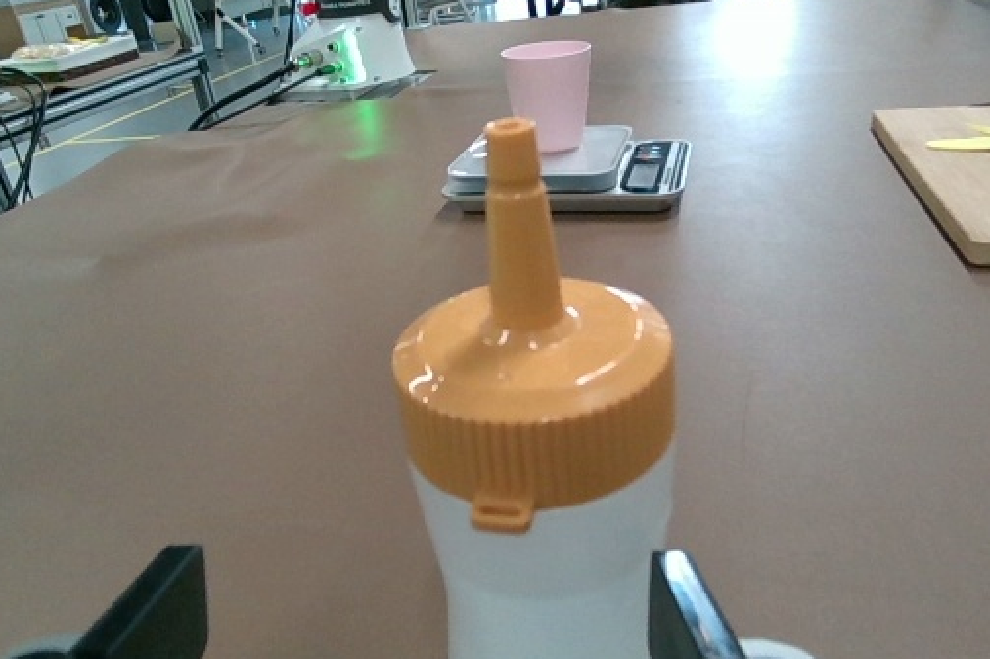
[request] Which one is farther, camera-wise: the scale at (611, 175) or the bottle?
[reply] the scale
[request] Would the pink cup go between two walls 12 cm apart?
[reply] yes
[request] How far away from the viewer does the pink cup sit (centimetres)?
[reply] 61.4 cm
